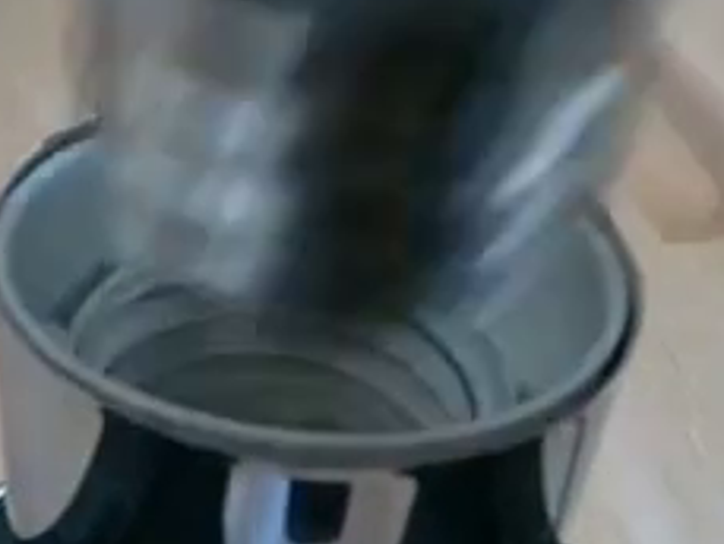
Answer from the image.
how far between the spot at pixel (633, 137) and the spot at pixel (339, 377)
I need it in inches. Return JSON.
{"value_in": 9.2}
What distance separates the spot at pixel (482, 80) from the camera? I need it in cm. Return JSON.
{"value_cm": 5.4}
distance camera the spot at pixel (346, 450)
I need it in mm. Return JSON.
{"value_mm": 60}
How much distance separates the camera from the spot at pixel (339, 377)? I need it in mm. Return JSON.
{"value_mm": 65}
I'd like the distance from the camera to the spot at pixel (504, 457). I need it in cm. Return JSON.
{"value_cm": 6.4}
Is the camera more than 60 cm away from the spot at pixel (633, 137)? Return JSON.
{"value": false}
